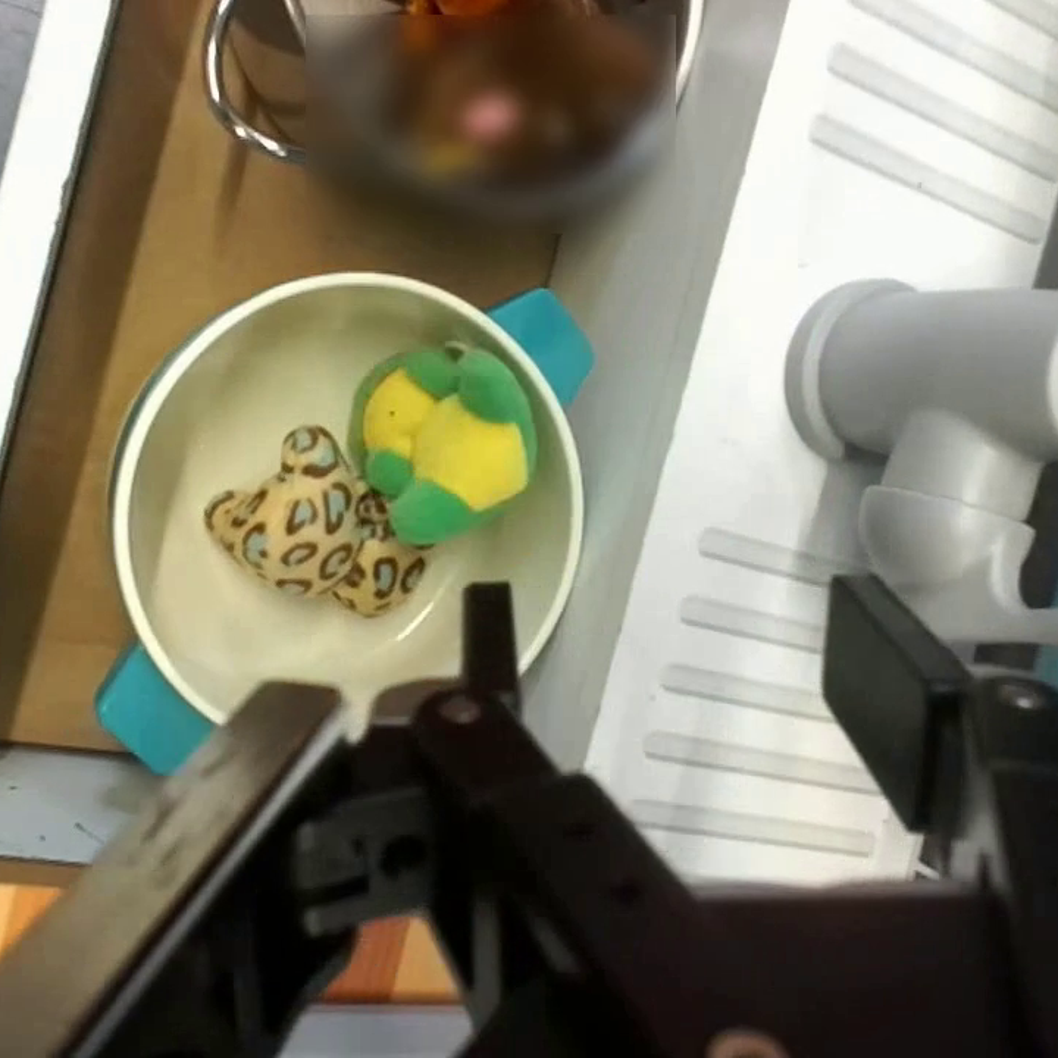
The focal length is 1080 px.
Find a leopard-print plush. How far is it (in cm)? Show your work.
Position in the image: (303, 526)
Endpoints: (267, 479), (382, 612)
Size in pixels = √((382 - 267)² + (612 - 479)²) = 176 px
Actual size ≈ 5.0 cm
Depth = focal length × actual size / size in pixels = 1080 × 5.0 / 176 = 30.7 cm
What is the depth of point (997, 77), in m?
0.282
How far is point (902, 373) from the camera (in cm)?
26.1
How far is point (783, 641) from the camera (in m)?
0.283
